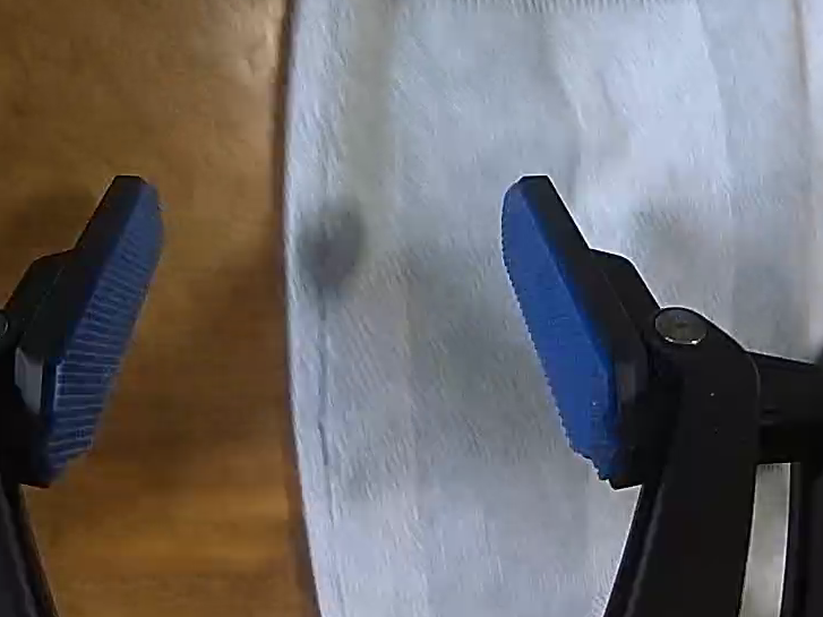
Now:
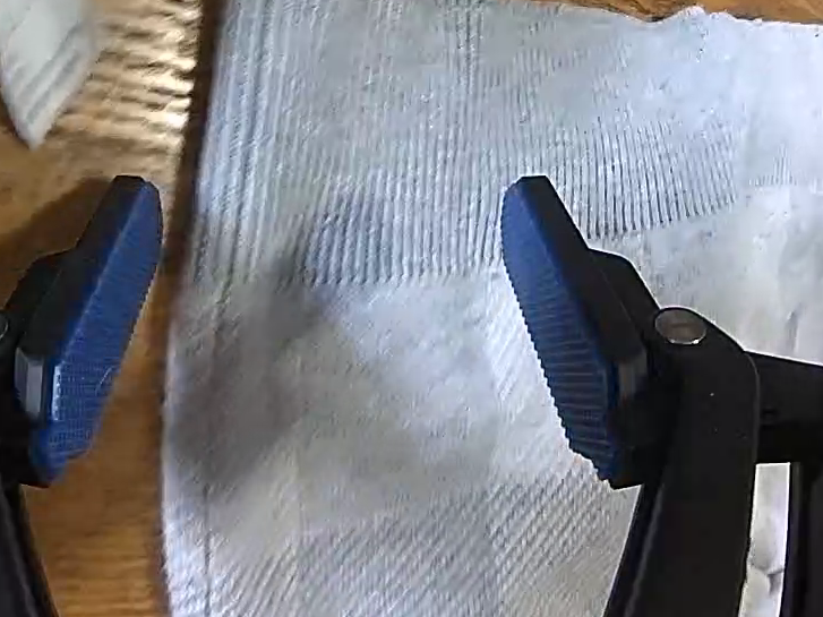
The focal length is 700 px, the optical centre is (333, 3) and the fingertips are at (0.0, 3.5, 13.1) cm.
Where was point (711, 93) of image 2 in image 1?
out of view
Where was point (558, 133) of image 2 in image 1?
out of view
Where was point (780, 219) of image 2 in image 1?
out of view
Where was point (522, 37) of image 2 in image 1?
out of view
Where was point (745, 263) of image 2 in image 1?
[803, 46]
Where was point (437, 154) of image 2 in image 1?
out of view
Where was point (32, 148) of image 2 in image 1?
out of view
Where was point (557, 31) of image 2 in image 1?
out of view
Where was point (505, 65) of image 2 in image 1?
out of view
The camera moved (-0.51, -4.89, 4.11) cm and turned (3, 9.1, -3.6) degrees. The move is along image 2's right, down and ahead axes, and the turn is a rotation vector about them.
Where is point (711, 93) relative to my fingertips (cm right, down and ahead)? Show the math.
In image 1: out of view, so can't triangulate
Depth ≈ 20.8 cm
Right of the camera ≈ 12.6 cm
Down from the camera ≈ 3.0 cm
Offset = (right, down, depth) - fingertips = (12.6, 3.0, 20.8) - (0.0, 3.5, 13.1) = (12.6, -0.5, 7.7) cm
Between the fingers? no
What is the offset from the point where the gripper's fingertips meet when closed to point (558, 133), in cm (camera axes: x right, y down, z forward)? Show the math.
In image 1: out of view, so can't triangulate
Depth ≈ 16.9 cm
Right of the camera ≈ 5.7 cm
Down from the camera ≈ 3.3 cm
Offset = (right, down, depth) - fingertips = (5.7, 3.3, 16.9) - (0.0, 3.5, 13.1) = (5.7, -0.2, 3.8) cm
Between the fingers? no
